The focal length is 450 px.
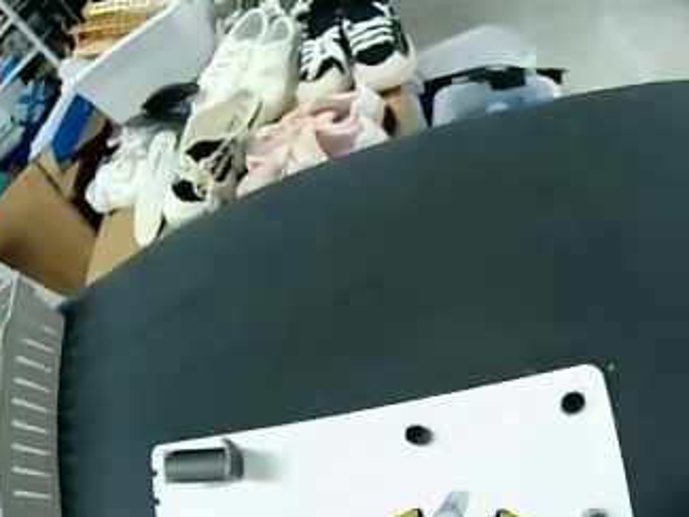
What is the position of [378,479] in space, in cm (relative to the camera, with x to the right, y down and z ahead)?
(1.4, 11.6, 21.5)

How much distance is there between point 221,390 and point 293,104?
25.11 inches

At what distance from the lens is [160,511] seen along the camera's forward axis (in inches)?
10.28

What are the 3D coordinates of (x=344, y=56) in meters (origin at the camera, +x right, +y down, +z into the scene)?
(-0.018, -0.355, 0.733)

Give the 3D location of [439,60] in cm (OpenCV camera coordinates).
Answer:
(29.4, -71.9, 147.0)

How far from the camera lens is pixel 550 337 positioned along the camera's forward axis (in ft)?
0.721

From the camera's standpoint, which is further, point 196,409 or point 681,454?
point 196,409

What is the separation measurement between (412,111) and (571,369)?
0.679 metres

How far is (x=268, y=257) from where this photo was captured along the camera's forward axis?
32.3cm

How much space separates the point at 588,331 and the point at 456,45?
153.7cm

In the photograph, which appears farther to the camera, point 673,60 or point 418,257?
point 673,60

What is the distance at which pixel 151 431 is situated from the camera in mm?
302

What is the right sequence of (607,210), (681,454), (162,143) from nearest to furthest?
(681,454), (607,210), (162,143)

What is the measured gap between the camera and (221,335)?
12.19 inches

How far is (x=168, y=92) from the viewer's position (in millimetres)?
782

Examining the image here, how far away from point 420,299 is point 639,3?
1957mm

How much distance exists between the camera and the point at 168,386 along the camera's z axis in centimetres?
31.2

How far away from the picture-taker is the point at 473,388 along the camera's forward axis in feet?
0.734

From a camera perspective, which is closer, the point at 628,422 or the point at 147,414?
the point at 628,422

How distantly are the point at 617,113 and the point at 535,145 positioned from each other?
7.2 cm

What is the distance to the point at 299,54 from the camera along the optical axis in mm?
815

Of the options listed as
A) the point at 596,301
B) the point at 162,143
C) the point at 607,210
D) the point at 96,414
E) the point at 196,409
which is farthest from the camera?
the point at 162,143

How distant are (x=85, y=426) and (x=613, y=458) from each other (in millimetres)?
412
